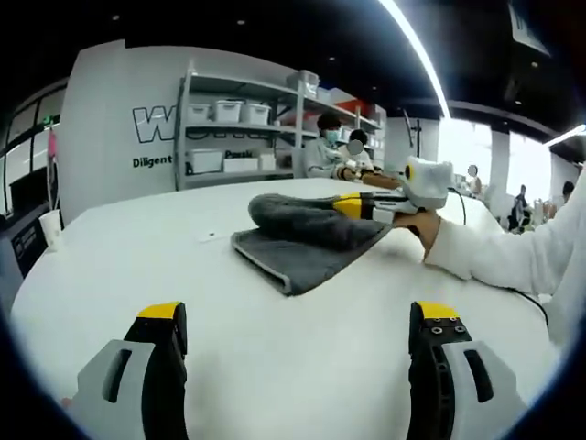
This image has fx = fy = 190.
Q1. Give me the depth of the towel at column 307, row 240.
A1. 30.2 cm.

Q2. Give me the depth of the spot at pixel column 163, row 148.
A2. 188.1 cm.

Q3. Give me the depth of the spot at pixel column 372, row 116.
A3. 450.6 cm.

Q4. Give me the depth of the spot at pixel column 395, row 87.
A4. 337.5 cm.

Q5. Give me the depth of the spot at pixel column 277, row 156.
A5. 296.8 cm.

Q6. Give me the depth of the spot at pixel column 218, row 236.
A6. 34.0 cm.

